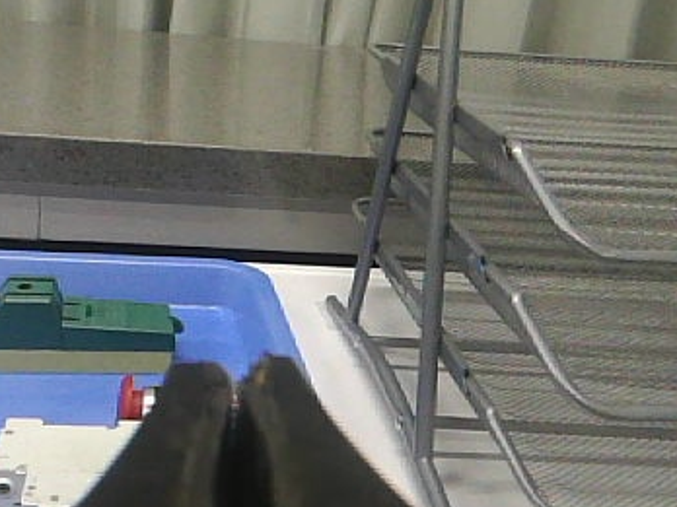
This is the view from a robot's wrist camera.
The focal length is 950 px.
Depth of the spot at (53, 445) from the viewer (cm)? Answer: 42.3 cm.
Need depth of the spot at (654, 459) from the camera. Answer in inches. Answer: 21.4 in.
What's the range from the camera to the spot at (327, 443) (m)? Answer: 0.097 m.
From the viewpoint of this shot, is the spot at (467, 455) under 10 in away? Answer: No.
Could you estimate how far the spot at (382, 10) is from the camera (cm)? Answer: 131.4 cm.
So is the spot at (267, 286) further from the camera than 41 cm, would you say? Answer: Yes.
